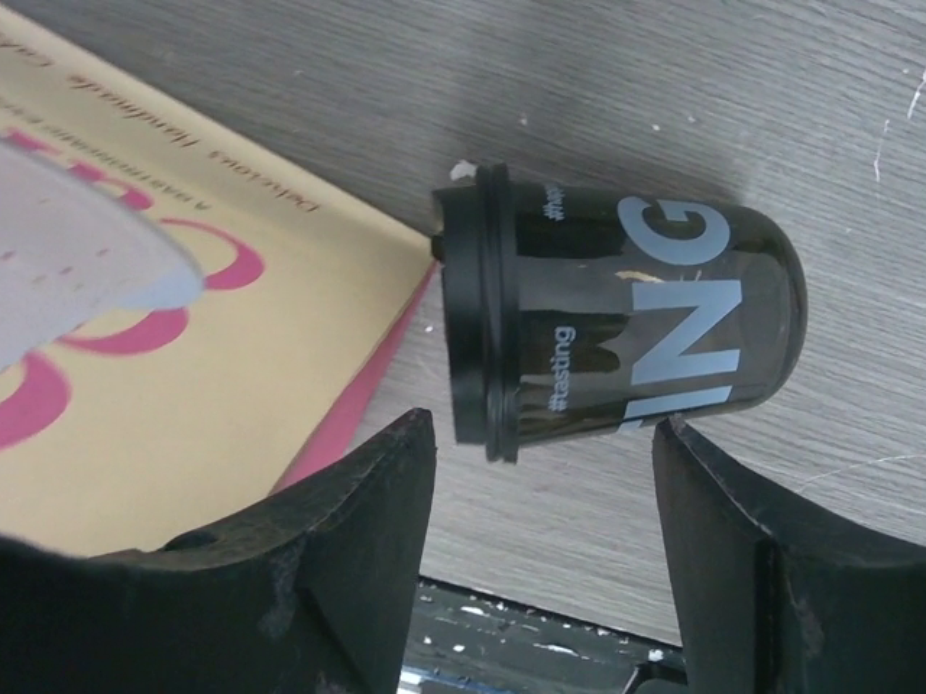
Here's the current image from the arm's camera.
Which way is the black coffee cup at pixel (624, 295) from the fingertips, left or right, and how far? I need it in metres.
0.020 m right
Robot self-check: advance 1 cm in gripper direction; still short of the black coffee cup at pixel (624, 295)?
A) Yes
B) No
A
